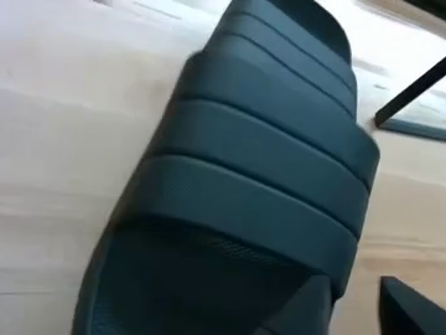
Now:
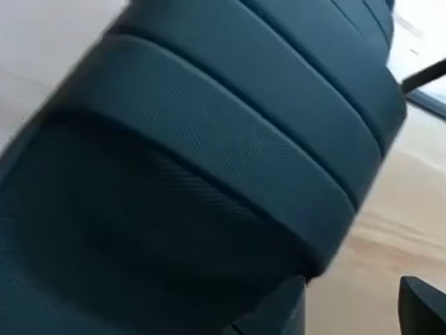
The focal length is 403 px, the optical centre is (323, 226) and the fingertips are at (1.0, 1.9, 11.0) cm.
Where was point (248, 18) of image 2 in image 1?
[244, 119]
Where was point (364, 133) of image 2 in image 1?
[350, 178]
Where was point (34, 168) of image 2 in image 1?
[117, 264]
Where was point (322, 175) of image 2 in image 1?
[325, 218]
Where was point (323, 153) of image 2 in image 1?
[322, 202]
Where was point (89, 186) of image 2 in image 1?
[156, 267]
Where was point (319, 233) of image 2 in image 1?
[331, 263]
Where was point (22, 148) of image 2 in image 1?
[106, 253]
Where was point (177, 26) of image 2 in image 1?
[194, 140]
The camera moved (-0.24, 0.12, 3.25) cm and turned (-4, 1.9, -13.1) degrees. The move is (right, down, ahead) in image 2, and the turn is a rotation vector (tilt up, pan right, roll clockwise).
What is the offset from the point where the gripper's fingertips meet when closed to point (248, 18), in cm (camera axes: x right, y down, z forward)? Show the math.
Same point in image 1: (244, 119)
Lens distortion: small
Without the rotation = (244, 119) rotated by (4, -1.9, 13.1) degrees = (259, 70)
Shift in y = 70 - 18 = 52 px
Pixels from centre = 70 - 226 = -156 px
Depth = (focal length * move down - pixels from centre * move ahead) / shift = (403 * 0.12 - (-156) * 3.25) / 52 = (48.36 - (-507)) / 52 = 555.36 / 52 = 10.7 cm
Right of the camera = (x - centre x) * depth / focal length = (248 - 323) * 10.7 / 403 = -2.0 cm
Down from the camera = (y - centre y) * depth / focal length = (18 - 226) * 10.7 / 403 = -5.5 cm
From the fingertips = (right, down, depth) - fingertips = (-2.0, -5.5, 10.7) - (1.0, 1.9, 11.0) = (-3.0, -7.4, -0.3) cm
If I closed now, would that point be between the fingertips? no
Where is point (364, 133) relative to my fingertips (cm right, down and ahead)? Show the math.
Same point in image 1: (350, 178)
Lens distortion: small
Without the rotation = (350, 178) rotated by (4, -1.9, 13.1) degrees = (350, 155)
Shift in y = 155 - 133 = 22 px
Pixels from centre = 155 - 226 = -71 px
Depth = (focal length * move down - pixels from centre * move ahead) / shift = (403 * 0.12 - (-71) * 3.25) / 22 = (48.36 - (-230.75)) / 22 = 279.11 / 22 = 12.7 cm
Right of the camera = (x - centre x) * depth / focal length = (364 - 323) * 12.7 / 403 = 1.3 cm
Down from the camera = (y - centre y) * depth / focal length = (133 - 226) * 12.7 / 403 = -2.9 cm
From the fingertips = (right, down, depth) - fingertips = (1.3, -2.9, 12.7) - (1.0, 1.9, 11.0) = (0.3, -4.8, 1.7) cm
If I closed now, would that point be between the fingertips? no
